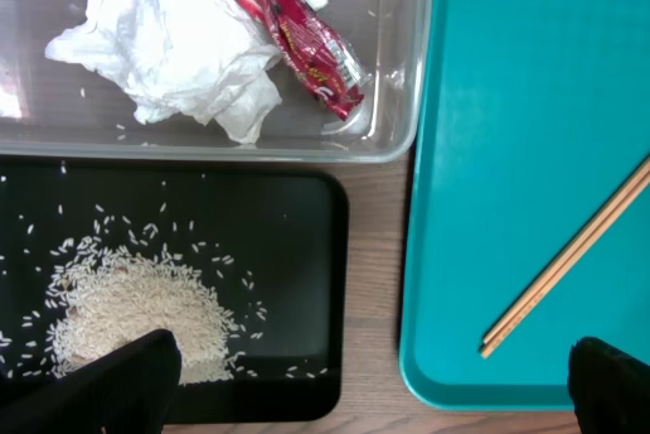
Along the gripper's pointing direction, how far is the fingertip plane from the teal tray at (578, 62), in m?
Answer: ~0.264 meters
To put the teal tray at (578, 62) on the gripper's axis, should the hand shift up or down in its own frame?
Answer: Up
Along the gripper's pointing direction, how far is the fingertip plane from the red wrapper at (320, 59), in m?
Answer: ~0.211 meters
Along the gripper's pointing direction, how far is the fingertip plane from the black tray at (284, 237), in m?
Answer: ~0.203 meters
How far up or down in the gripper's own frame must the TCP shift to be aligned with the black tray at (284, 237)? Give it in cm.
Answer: Down 8.7 centimeters
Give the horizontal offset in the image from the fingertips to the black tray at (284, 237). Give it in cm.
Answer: Left 7.1 centimeters
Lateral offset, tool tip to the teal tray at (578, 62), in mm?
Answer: Right 157 millimeters
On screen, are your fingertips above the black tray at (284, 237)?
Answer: No
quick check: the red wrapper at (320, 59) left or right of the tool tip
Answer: Left
